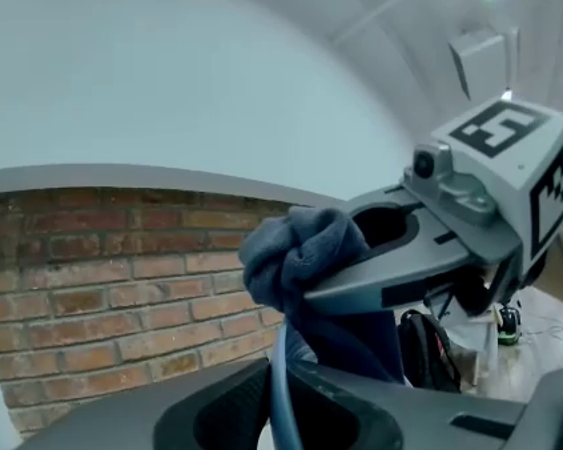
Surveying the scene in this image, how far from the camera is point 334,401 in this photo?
5.9 cm

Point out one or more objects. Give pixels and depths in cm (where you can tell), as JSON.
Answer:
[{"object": "brick wall", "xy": [104, 284], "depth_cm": 31.1}, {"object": "cloth", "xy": [296, 260]}, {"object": "thin blue plate", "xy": [282, 405], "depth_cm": 7.8}]

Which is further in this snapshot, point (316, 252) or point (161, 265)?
point (161, 265)

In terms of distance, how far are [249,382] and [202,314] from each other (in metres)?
0.41

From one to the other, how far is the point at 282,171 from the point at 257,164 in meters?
0.08

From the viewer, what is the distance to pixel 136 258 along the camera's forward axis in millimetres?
369

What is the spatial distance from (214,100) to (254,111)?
4.58 inches

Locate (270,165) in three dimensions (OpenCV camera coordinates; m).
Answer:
(-0.025, -0.149, 0.505)

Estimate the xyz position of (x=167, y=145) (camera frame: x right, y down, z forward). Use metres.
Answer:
(-0.211, -0.157, 0.345)

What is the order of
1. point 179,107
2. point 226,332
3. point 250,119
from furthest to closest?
point 250,119 > point 226,332 > point 179,107

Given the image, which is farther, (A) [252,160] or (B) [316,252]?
(A) [252,160]

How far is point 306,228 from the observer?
100 mm

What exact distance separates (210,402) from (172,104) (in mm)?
502

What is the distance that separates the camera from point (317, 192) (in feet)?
1.97

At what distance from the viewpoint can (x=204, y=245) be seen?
1.582 ft

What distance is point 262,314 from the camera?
1.720 ft

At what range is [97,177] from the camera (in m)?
0.29

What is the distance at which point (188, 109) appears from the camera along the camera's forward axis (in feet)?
1.31
